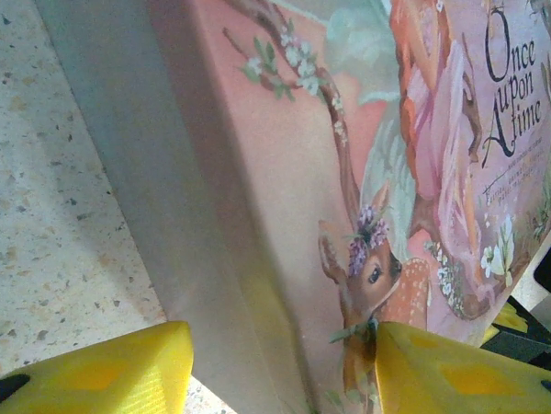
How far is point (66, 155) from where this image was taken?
11.7cm

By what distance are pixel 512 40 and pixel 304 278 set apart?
145mm

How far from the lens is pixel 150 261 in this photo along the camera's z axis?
0.127 meters

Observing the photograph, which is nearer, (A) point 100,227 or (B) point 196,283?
(B) point 196,283

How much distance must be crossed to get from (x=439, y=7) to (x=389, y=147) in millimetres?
49

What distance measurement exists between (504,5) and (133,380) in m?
0.174

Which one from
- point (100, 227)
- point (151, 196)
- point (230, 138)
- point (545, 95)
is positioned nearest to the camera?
point (230, 138)

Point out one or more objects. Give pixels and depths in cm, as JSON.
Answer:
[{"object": "tin", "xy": [286, 173], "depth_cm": 6.9}]

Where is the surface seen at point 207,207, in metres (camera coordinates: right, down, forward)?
(-0.015, 0.000, 0.077)

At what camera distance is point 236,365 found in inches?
4.13

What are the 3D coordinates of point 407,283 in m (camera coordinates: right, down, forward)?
(0.037, 0.022, 0.100)

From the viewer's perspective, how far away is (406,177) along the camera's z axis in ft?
0.316

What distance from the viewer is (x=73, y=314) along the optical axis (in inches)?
4.78

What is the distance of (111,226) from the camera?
0.128 meters

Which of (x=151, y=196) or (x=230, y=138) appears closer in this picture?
(x=230, y=138)

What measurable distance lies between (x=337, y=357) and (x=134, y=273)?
86mm

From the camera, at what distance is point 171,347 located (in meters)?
0.079

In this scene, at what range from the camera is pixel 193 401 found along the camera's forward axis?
0.155 m
